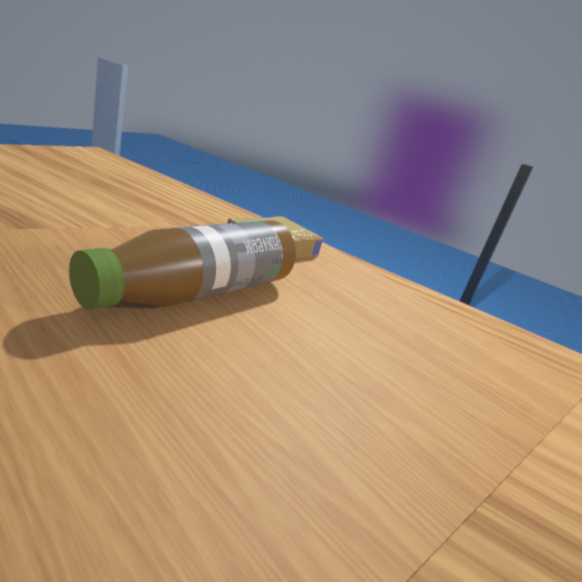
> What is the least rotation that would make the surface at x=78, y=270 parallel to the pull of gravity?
About 0°.
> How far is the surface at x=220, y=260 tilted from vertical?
About 28°.
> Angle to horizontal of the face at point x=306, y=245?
About 89°.
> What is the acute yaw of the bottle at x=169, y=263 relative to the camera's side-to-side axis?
About 50°.
